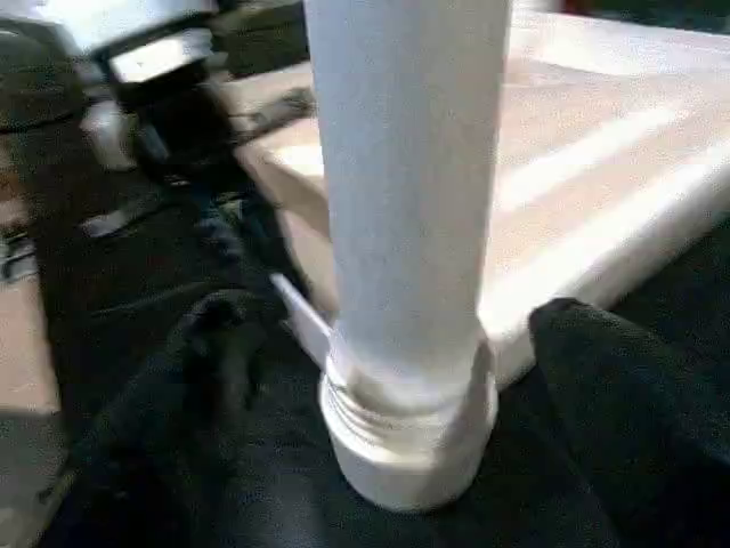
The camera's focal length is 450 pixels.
Q1. Determine whether the spot at column 311, row 387 is positioned farther from the camera than the spot at column 494, row 474. (yes/no)
A1. Yes.

Q2. How far from the camera would you say the spot at column 63, row 355 is?
A2. 24.0 cm.

Q3. In terms of distance from the camera, by what margin does the spot at column 94, row 254 exceed the spot at column 511, row 510?
A3. 13.6 cm.

Q4. camera to the spot at column 280, row 384 distance pls
A4. 21.6 cm.

Q5. Depth of the spot at column 46, row 284 from the viewer?
A5. 28.5 cm.

